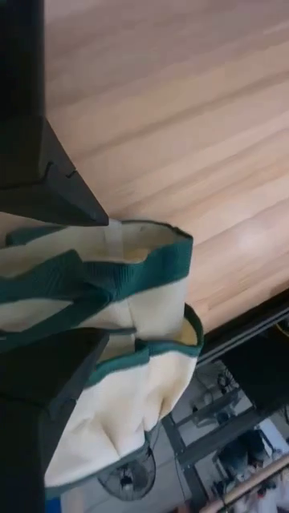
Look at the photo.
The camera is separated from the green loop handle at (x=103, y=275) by 11.8 centimetres.
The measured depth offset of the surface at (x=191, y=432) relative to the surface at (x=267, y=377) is 36.0 centimetres.
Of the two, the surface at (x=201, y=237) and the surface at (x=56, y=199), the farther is the surface at (x=201, y=237).
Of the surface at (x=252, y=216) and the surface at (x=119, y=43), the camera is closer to the surface at (x=119, y=43).
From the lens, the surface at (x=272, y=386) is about 189.9 centimetres away.
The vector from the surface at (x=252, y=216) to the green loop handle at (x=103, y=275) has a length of 14.2 centimetres.
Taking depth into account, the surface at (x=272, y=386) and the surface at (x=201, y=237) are 216.8 centimetres apart.
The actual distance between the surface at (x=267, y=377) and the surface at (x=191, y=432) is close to 90.5 centimetres.
